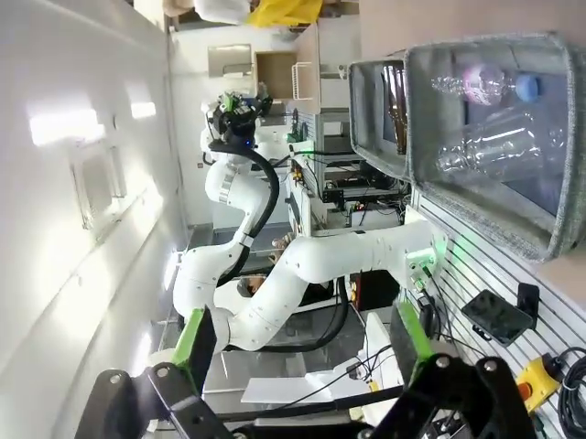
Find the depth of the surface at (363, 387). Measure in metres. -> around 1.07m
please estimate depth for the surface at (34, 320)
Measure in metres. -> around 1.50m
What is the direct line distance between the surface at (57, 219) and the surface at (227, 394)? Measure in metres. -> around 2.40m
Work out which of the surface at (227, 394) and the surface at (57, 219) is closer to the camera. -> the surface at (57, 219)
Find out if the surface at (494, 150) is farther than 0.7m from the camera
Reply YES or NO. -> NO
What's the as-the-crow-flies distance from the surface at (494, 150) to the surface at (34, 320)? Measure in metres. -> around 2.24m
